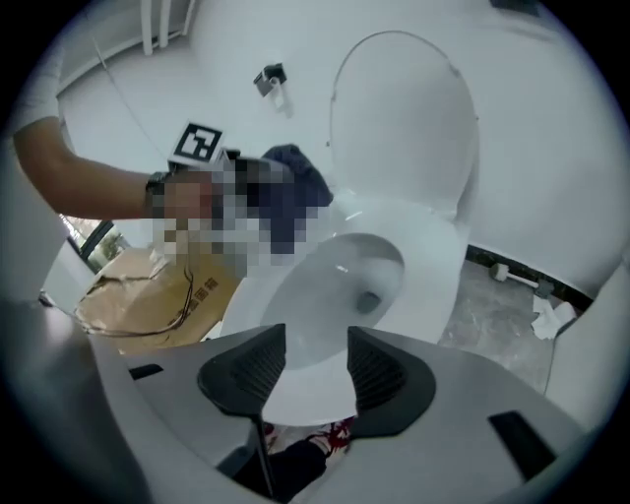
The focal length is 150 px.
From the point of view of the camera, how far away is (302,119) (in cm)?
67.6

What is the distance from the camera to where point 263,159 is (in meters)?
0.20

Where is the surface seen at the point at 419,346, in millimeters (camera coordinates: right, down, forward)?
(56, 50, 64)

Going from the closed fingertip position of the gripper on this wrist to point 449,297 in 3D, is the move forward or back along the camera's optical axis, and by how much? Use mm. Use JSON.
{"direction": "forward", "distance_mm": 49}

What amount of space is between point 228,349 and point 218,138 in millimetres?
225

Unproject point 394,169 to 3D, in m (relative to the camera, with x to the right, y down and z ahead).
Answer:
(0.180, -0.199, 0.300)

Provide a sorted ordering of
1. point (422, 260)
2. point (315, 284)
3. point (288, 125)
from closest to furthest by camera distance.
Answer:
point (422, 260)
point (315, 284)
point (288, 125)

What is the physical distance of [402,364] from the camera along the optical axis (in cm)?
5.4

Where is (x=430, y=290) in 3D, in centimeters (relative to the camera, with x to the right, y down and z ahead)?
(15.8, 5.1, 17.6)

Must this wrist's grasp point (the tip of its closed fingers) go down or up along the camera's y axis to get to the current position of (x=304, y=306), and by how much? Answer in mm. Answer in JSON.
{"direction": "down", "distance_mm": 103}

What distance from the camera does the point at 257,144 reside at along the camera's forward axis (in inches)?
40.33

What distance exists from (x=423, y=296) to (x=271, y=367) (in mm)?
203

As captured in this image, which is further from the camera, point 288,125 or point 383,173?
point 288,125

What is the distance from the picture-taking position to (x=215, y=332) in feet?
2.10

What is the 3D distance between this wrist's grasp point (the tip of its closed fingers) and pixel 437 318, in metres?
0.17

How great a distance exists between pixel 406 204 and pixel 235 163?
1.117 ft

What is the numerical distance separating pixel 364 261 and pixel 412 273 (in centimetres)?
21.5

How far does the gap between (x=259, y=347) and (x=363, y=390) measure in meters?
0.08

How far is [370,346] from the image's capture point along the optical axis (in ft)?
0.25

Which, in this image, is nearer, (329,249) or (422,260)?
(422,260)

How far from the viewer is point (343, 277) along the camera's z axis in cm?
46.5

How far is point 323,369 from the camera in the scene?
0.18m

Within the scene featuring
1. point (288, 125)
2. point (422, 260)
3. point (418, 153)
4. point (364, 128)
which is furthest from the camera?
point (288, 125)

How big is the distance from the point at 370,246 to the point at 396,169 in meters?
0.20

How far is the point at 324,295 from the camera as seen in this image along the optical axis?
0.45 meters

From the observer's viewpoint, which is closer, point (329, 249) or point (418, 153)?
point (418, 153)

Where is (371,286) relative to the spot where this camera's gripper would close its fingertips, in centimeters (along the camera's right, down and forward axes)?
(18.0, 5.0, 34.9)
